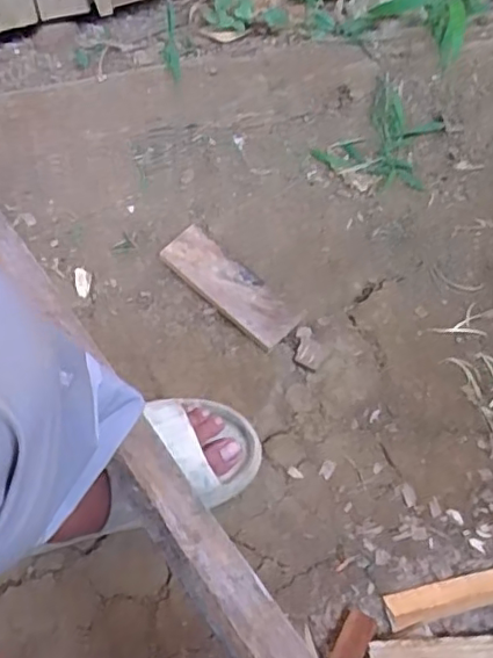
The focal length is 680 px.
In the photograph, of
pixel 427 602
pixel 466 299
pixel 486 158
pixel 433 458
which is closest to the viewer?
pixel 427 602

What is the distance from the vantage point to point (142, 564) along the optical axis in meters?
0.665

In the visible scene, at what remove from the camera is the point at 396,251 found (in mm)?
840

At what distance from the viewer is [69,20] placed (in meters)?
0.939

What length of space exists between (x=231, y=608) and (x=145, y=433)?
0.517 ft

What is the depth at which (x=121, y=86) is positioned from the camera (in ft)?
2.945

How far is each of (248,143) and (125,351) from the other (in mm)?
323

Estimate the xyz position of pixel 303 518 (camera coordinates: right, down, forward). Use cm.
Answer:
(5.9, 19.7, 70.0)

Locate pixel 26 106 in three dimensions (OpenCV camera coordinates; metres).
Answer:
(-0.287, -0.289, 0.880)

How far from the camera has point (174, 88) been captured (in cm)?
90.0

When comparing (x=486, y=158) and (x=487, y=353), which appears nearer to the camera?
(x=487, y=353)

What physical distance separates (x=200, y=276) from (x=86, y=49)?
0.403 metres

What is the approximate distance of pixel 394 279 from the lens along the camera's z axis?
0.825 m

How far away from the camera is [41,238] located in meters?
0.811

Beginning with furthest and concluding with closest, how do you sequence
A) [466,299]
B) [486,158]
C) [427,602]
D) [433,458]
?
[486,158] > [466,299] > [433,458] > [427,602]

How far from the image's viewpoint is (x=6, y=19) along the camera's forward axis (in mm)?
901

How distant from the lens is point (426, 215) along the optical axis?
868mm

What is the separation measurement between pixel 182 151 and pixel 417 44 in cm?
35.1

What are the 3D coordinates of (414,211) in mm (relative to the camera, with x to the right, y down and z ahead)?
(209, -145, 867)

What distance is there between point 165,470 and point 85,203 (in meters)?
0.425

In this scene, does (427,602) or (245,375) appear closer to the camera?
(427,602)

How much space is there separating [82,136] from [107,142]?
0.033 meters
